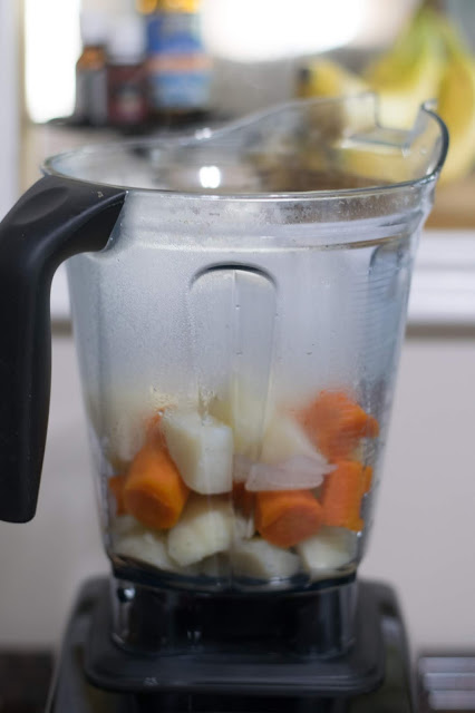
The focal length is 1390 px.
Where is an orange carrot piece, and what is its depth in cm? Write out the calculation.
Pixel: (155, 488)
Endpoints: (148, 440), (161, 528)
Size in the image = √((161 - 148)² + (528 - 440)²) = 89 px
Physical size ≈ 4.7 cm
Depth = focal length × physical size / size in the image = 1390 × 4.7 / 89 = 73.4 cm
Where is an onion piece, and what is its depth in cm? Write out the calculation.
Pixel: (288, 475)
Endpoints: (246, 480), (333, 469)
Size in the image = √((333 - 246)² + (480 - 469)²) = 88 px
Physical size ≈ 4.7 cm
Depth = focal length × physical size / size in the image = 1390 × 4.7 / 88 = 74.2 cm
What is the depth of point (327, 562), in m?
0.76
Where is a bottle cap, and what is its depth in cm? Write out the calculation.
Pixel: (126, 39)
Endpoints: (124, 61), (129, 15)
Size in the image = √((129 - 124)² + (61 - 15)²) = 46 px
Physical size ≈ 3.7 cm
Depth = focal length × physical size / size in the image = 1390 × 3.7 / 46 = 111.8 cm
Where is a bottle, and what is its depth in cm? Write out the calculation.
Pixel: (91, 70)
Endpoints: (90, 124), (94, 10)
Size in the image = √((94 - 90)² + (124 - 10)²) = 114 px
Physical size ≈ 9.0 cm
Depth = focal length × physical size / size in the image = 1390 × 9.0 / 114 = 109.7 cm
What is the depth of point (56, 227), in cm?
68.2
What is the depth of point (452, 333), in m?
1.00
